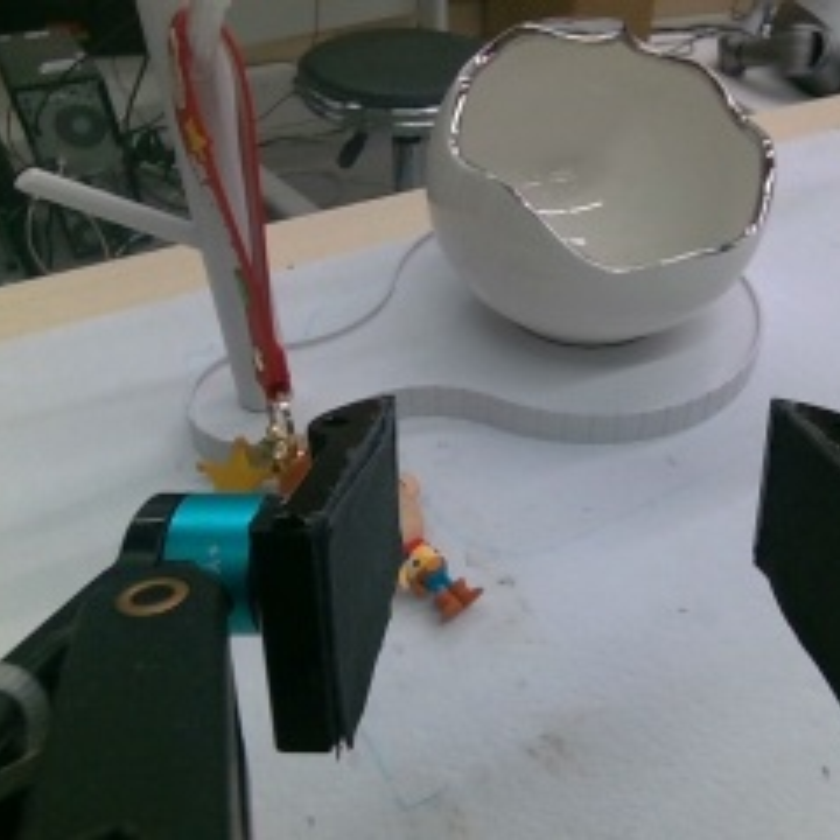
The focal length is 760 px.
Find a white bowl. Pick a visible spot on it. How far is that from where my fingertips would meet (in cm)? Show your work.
Where the fingertips would meet: at (577, 462), depth ≈ 11.2 cm
White bowl: at (603, 162), depth ≈ 34.4 cm
Ahead = object depth − fingertip depth = 34.4 − 11.2 = 23.2 cm
Right of the fingertips ≈ 3.4 cm
Down from the fingertips ≈ -12.2 cm
Distance = √(ahead² + right² + down²) = √(23.2² + 3.4² + (-12.2)²) = 26.4 cm
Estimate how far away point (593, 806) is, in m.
0.193
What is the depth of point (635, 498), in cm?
27.4
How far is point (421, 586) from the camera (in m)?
0.233
